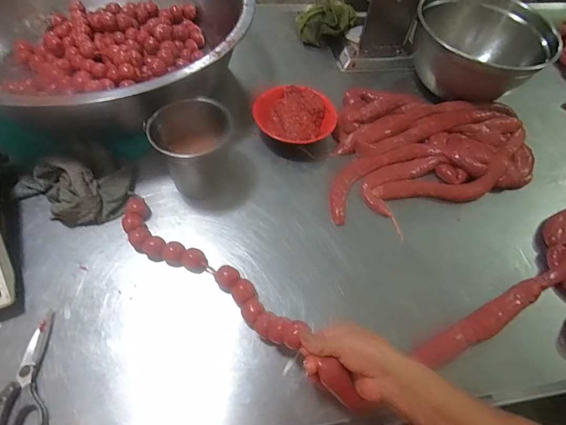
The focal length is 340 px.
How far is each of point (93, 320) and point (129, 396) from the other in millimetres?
124

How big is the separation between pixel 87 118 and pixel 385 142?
587 mm

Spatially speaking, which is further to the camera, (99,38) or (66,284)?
(99,38)

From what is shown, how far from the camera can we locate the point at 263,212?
2.096 ft

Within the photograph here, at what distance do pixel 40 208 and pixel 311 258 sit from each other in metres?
0.49

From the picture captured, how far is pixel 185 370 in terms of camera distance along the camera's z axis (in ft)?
1.65

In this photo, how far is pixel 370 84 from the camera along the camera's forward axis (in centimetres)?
87.3

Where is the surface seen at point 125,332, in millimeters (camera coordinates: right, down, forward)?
(-236, 180, 512)

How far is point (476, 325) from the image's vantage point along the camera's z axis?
52.7 cm

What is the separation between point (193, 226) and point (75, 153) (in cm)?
26.6

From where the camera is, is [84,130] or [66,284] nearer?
[66,284]

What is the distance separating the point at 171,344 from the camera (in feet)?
1.70

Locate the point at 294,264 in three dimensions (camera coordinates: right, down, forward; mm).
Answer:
(20, 89, 582)

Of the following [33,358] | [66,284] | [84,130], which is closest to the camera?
[33,358]

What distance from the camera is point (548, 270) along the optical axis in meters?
0.60

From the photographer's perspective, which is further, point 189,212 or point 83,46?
point 83,46

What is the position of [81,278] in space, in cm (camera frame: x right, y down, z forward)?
(-32.1, 10.5, 54.4)

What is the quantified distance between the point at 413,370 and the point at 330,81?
69.0 cm

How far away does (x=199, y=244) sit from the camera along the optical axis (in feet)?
1.93

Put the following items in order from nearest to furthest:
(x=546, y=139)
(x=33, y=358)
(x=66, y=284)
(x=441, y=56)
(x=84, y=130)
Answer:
(x=33, y=358) < (x=66, y=284) < (x=84, y=130) < (x=441, y=56) < (x=546, y=139)

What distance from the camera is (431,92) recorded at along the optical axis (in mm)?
821

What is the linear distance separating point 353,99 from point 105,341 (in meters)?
0.70

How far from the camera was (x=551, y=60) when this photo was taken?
724mm
